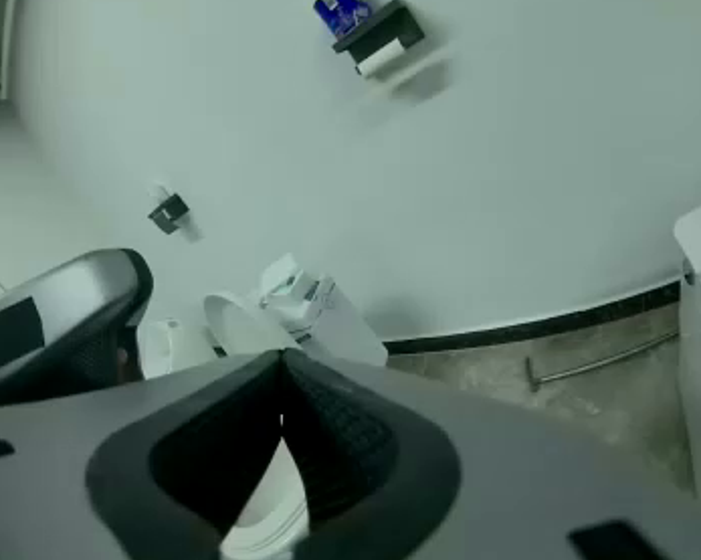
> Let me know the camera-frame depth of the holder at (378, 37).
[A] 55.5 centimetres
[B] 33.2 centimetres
[A]
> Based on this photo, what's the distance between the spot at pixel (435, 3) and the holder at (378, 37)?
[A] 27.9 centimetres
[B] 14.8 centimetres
[B]
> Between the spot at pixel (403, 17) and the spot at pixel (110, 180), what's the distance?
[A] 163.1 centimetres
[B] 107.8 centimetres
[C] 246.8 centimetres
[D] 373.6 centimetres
[A]
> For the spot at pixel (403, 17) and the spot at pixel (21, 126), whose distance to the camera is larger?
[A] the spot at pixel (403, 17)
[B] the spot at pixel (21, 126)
[B]
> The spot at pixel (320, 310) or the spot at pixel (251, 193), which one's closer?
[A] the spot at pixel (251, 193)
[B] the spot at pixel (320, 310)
[B]
